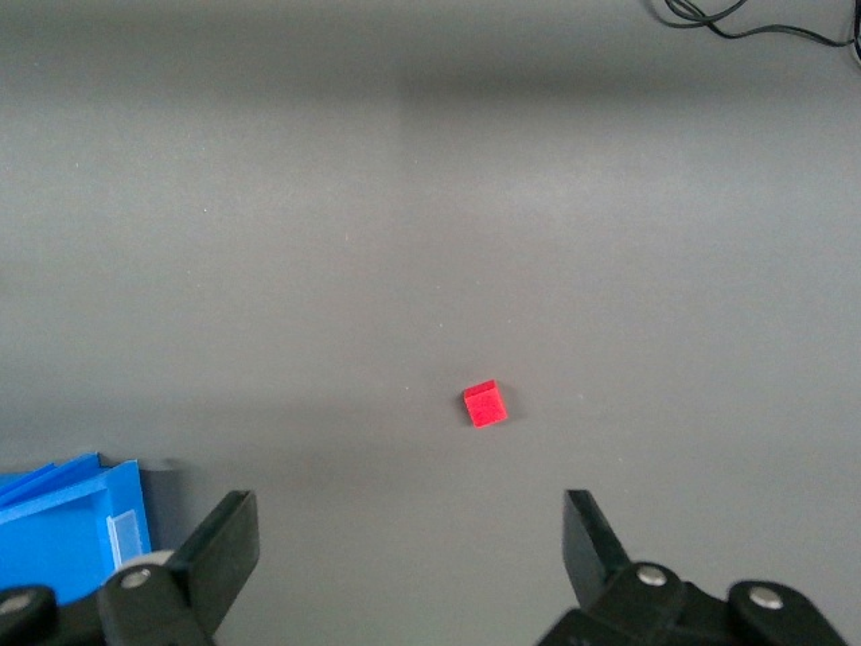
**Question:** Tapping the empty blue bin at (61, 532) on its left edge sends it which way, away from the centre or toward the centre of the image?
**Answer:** toward the centre

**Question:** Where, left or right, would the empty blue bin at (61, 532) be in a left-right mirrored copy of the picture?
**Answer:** right

